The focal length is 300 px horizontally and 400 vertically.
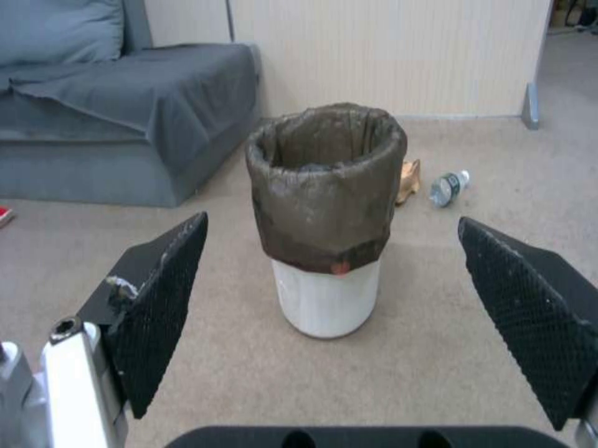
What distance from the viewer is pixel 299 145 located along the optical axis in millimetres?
614

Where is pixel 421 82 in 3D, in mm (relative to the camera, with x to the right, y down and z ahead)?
(544, -493, 1378)

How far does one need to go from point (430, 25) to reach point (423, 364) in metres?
1.193

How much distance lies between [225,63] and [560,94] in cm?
155.9

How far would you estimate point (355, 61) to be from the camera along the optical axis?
4.607 feet

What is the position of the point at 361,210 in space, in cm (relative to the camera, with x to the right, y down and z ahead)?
(8.4, -1.8, 42.0)

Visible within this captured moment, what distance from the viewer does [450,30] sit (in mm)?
1283

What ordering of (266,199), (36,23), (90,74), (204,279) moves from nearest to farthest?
(266,199) → (204,279) → (90,74) → (36,23)

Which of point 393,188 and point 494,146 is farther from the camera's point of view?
point 494,146

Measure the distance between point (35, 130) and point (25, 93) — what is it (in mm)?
86

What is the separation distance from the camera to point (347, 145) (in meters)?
0.614

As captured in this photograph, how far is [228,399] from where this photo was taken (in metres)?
0.471

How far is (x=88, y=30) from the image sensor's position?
126.1 cm

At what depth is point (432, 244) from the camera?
0.712 metres

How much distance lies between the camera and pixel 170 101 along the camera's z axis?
837 mm

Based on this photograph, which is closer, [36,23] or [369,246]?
[369,246]

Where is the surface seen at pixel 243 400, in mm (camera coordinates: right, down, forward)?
(-86, 197, 469)

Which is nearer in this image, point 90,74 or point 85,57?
point 90,74

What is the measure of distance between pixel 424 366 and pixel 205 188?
2.665ft

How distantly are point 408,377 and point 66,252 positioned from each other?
0.864m

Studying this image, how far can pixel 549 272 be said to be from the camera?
84 millimetres

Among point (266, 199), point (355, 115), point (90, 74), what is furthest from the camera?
point (90, 74)

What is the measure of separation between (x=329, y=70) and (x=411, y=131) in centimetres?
44.6
